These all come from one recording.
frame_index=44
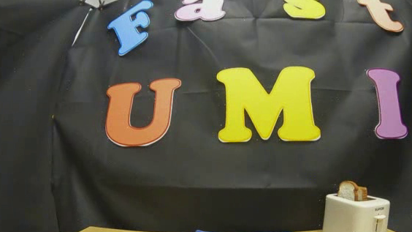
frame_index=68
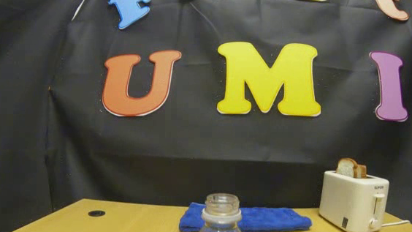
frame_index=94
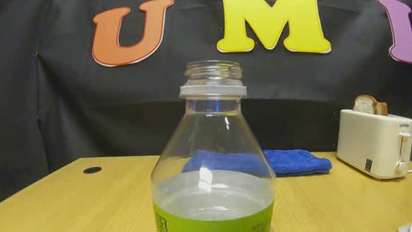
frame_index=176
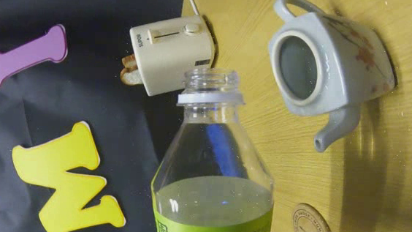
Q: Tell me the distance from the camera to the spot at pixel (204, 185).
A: 9.0 cm.
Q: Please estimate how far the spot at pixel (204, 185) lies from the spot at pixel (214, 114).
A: 3.6 cm.
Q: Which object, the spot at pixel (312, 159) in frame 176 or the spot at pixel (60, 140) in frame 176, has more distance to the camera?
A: The spot at pixel (60, 140) in frame 176.
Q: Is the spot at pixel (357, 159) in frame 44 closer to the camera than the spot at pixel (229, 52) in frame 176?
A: No.
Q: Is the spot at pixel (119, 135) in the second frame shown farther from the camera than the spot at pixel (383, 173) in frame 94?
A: Yes.
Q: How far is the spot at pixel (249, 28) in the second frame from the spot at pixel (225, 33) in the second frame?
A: 8.8 cm.
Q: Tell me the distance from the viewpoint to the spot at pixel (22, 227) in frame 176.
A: 54.2 cm.
